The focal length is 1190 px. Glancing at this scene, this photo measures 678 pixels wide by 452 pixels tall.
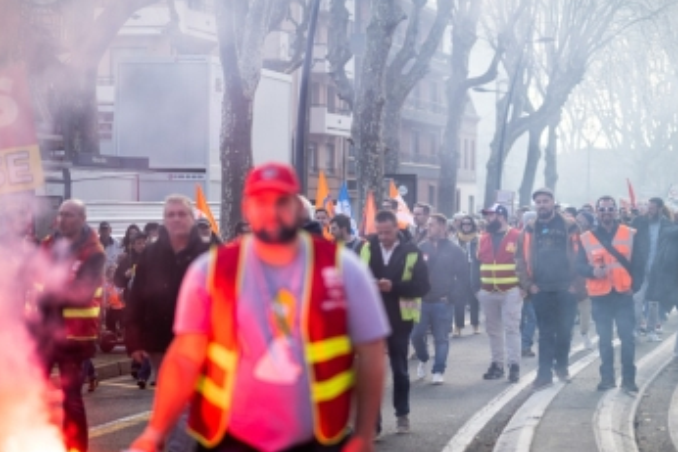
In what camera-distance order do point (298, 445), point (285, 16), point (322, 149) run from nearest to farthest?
point (298, 445) → point (285, 16) → point (322, 149)

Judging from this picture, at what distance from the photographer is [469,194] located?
256 feet

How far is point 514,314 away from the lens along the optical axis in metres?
13.1

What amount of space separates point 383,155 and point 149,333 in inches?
713

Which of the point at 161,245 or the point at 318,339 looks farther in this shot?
the point at 161,245

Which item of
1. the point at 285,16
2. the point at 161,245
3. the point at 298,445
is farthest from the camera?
the point at 285,16

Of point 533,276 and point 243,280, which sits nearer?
point 243,280

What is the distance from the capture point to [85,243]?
25.4 feet

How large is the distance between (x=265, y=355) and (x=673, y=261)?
10929 mm

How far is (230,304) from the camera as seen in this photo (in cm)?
358

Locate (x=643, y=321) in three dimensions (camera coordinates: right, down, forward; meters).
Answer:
(4.59, 1.45, 17.83)

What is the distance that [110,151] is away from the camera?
35397 mm

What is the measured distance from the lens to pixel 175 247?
24.2 ft

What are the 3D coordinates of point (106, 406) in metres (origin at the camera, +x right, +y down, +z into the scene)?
(-2.17, 1.68, 11.23)

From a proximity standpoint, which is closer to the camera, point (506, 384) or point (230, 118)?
point (506, 384)

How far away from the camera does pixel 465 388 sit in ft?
40.2

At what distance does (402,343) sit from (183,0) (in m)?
32.7

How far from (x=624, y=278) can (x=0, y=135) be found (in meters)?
6.07

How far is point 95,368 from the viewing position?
44.1 ft

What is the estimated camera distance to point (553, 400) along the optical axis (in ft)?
36.1

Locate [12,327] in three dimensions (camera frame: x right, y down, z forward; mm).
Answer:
(-2352, 735, 8698)

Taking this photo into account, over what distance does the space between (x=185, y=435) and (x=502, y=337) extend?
21.9ft

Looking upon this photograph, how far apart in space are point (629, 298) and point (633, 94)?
155ft
